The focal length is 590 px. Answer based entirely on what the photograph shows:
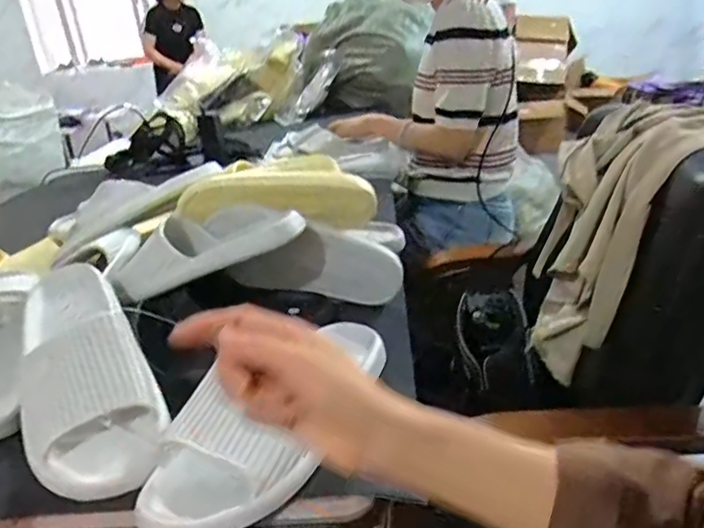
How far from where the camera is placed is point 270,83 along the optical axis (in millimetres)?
2309

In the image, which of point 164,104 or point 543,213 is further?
point 164,104

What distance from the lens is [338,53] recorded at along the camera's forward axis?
2.32 m

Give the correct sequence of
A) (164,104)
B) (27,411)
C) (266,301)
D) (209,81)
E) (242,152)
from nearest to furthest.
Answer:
(27,411)
(266,301)
(242,152)
(164,104)
(209,81)

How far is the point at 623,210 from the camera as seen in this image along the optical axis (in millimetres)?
789

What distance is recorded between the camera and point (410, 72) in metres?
2.21

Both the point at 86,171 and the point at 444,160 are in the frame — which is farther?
the point at 86,171

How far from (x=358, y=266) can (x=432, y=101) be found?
76.4cm

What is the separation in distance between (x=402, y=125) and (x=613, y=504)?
121.7 cm

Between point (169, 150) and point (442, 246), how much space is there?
853 mm

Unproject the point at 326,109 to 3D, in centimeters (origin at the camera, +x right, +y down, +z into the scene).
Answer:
(-12.4, -74.9, 283.9)

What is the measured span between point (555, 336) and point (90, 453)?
2.176 feet

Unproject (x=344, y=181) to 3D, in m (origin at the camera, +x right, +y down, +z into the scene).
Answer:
(-0.010, -0.103, 0.730)

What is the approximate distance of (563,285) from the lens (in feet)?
2.90

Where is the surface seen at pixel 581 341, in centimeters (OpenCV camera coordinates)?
(33.5, 11.2, 86.0)

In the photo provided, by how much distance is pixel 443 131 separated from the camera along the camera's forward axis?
1.41 metres

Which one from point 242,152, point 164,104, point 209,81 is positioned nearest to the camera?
point 242,152

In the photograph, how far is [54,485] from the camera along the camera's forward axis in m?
0.48

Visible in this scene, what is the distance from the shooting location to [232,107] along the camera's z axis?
7.381 ft

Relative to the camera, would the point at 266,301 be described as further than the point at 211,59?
No

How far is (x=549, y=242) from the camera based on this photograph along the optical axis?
105.3cm

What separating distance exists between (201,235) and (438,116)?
0.80m

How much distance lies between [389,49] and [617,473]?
2.06m
